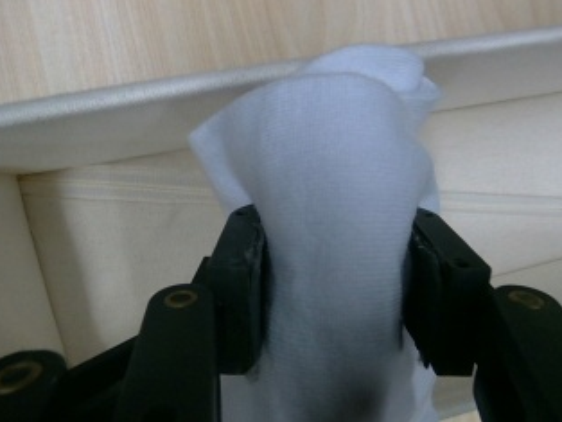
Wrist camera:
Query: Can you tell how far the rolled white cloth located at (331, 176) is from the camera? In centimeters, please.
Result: Maybe 8 cm.
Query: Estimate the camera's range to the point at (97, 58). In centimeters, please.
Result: Roughly 19 cm from the viewpoint.
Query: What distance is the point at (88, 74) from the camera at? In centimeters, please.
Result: That's 19 cm.
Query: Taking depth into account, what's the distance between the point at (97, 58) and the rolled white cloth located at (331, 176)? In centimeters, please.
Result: approx 16 cm
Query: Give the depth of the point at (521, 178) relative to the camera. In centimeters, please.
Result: 21 cm.
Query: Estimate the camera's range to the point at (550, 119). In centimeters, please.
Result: Roughly 21 cm.
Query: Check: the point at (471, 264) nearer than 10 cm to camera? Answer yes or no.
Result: Yes
